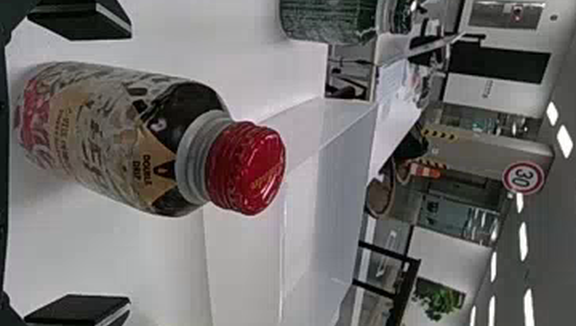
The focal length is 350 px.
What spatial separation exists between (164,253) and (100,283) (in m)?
0.058

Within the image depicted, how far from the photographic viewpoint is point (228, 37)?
0.304m

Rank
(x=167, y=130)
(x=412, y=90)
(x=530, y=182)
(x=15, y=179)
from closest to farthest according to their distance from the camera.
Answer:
(x=167, y=130)
(x=15, y=179)
(x=412, y=90)
(x=530, y=182)

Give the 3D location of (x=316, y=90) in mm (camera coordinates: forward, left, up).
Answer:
(497, -41, 104)

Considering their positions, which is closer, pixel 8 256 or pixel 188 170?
pixel 188 170

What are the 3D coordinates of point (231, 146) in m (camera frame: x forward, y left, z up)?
(0.135, 0.022, 0.006)

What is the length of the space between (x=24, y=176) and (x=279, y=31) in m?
0.273

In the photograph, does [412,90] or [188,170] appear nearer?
[188,170]

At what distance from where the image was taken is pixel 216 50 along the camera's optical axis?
294mm

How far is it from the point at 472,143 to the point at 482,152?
315mm

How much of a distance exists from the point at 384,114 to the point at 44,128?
1.294m

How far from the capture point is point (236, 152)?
13.3 cm

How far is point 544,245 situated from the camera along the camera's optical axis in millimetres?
6057

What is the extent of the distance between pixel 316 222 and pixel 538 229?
7.950 meters

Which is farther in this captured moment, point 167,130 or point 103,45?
point 103,45

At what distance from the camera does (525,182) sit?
4.491 metres

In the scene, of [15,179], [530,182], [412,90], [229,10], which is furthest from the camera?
[530,182]

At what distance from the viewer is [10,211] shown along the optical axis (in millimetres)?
184

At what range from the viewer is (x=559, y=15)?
8.065m

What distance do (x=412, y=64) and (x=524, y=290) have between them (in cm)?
704.8

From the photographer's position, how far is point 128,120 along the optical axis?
5.44 inches

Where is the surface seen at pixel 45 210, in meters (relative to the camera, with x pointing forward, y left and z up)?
(0.200, 0.138, -0.027)

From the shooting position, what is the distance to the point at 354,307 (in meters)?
5.704
